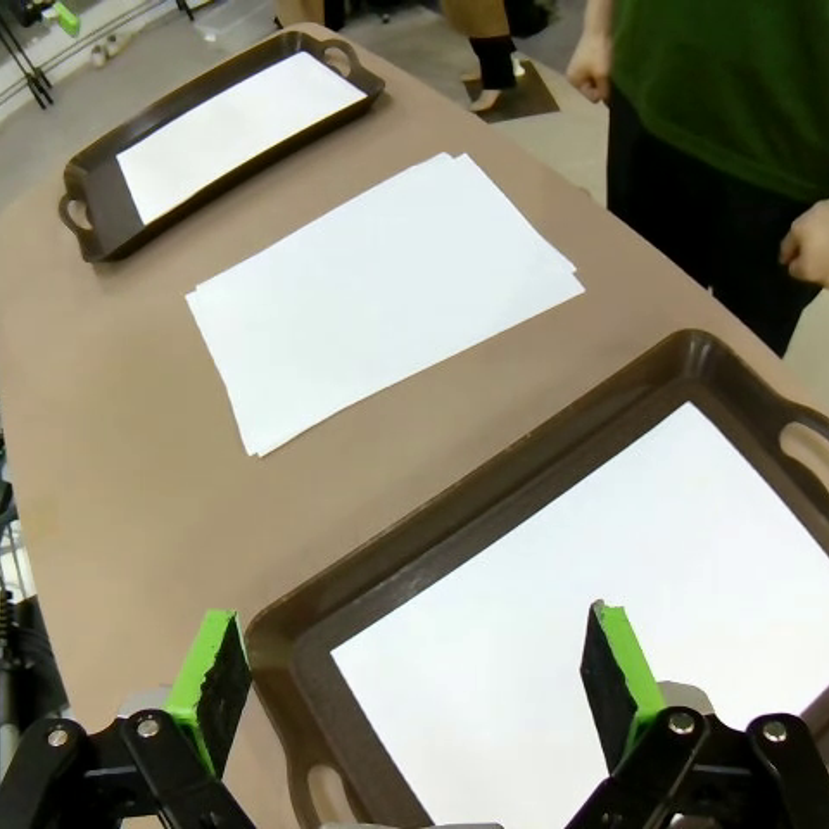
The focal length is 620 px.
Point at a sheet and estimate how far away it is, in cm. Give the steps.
Pixel: (429, 263)
Opposite edges: (220, 371), (523, 216)
Size in pixels = √((523 - 220)² + (371 - 216)²) = 340 px
Actual size ≈ 29.8 cm
Distance from the camera = focal length · actual size / size in pixels = 620 · 29.8 / 340 = 54.3 cm
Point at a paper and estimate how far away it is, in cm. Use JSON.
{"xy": [674, 534], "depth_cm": 36.6}
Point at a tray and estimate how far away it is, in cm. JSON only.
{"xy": [294, 634], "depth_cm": 38.3}
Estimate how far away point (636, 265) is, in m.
0.48
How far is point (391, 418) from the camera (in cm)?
45.8
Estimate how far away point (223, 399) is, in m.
0.50
